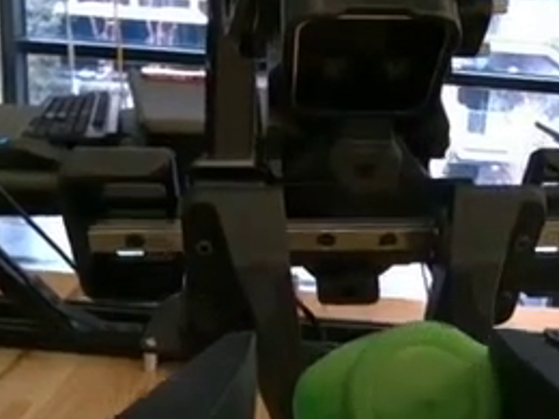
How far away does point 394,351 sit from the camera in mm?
98

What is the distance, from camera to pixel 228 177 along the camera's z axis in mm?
220

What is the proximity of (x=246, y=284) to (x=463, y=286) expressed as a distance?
6.1 centimetres

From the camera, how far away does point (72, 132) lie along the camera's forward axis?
1.102 meters

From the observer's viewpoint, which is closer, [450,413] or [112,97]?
[450,413]

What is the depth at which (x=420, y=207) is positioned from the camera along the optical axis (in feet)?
0.752

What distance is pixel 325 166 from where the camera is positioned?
22.7 centimetres

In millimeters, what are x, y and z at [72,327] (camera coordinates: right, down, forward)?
(-186, 107, 632)

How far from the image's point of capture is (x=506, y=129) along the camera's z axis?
11.418 ft

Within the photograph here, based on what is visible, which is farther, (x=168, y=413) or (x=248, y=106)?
(x=248, y=106)

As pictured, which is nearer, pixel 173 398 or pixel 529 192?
pixel 173 398

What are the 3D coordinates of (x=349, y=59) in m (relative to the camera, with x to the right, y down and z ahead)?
(0.021, -0.044, 0.207)

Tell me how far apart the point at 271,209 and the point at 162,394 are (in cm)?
12.4

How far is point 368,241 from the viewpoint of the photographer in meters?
0.228

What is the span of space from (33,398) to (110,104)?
2.824 feet

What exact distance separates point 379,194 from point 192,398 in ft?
0.513

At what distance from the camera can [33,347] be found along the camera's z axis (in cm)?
63.6

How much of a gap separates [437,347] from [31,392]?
536mm

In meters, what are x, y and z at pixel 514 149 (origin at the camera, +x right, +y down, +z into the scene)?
(1.203, -0.306, 3.496)

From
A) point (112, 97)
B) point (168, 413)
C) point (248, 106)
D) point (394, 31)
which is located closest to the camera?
point (168, 413)

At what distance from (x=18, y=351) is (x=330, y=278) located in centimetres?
47.5

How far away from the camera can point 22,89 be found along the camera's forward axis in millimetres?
3687

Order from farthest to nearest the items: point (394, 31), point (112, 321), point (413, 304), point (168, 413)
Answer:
1. point (413, 304)
2. point (112, 321)
3. point (394, 31)
4. point (168, 413)
